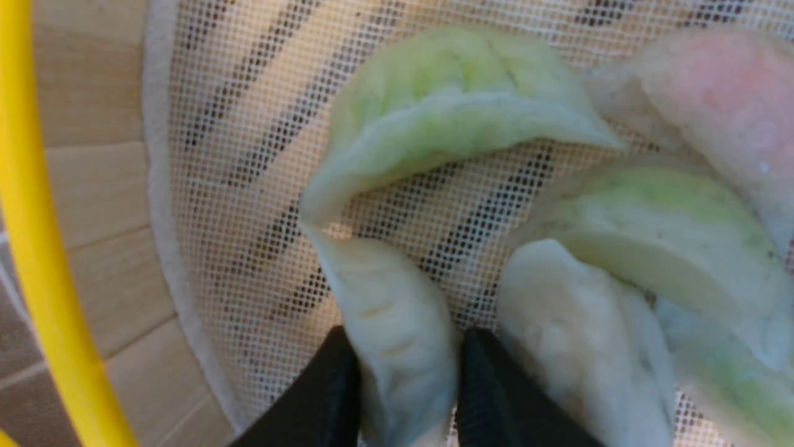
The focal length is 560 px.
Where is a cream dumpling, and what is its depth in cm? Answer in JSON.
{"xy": [388, 304], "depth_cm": 9.8}
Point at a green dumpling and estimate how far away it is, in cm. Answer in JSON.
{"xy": [433, 105], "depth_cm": 8.8}
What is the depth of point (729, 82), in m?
0.08
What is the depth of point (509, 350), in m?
0.10
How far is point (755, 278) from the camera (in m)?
0.08
